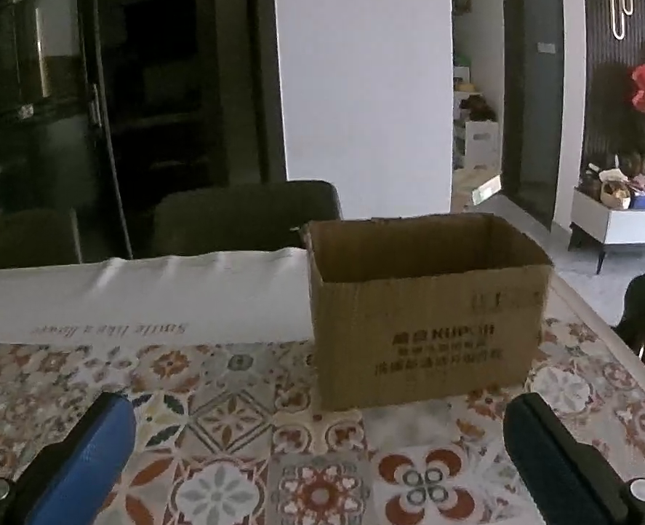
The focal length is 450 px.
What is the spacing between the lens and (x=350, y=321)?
0.391 meters

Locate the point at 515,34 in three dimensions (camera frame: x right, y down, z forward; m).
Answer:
(1.542, -1.818, 2.993)

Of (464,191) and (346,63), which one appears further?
(464,191)

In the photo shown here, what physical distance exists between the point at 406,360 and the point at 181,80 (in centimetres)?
152.5

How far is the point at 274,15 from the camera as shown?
1310 millimetres

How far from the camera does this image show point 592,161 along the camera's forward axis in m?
2.304

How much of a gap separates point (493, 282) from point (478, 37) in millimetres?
3994

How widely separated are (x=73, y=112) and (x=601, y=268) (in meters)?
2.766

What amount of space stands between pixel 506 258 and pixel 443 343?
0.508ft

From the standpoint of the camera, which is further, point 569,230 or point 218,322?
point 569,230

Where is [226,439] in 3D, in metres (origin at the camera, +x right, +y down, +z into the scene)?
(-0.095, 0.175, 0.411)

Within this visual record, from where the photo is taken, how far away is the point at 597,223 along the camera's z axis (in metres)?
2.154

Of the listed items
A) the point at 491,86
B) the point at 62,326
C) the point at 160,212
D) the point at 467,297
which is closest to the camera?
the point at 467,297

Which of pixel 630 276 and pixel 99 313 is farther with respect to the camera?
pixel 630 276

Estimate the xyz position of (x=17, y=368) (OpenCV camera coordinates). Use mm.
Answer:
(-430, 147, 510)

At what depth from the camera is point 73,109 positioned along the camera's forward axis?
1.500m

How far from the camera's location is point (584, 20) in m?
1.969

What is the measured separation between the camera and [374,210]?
162.2 centimetres

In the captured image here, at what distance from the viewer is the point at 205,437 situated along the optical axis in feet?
1.353

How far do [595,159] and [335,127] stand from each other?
5.941 feet

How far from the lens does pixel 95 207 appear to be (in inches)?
65.76

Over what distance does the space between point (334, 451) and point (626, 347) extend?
0.400m

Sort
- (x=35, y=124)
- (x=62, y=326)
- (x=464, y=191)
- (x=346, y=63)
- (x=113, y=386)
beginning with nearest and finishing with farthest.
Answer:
1. (x=113, y=386)
2. (x=62, y=326)
3. (x=346, y=63)
4. (x=35, y=124)
5. (x=464, y=191)
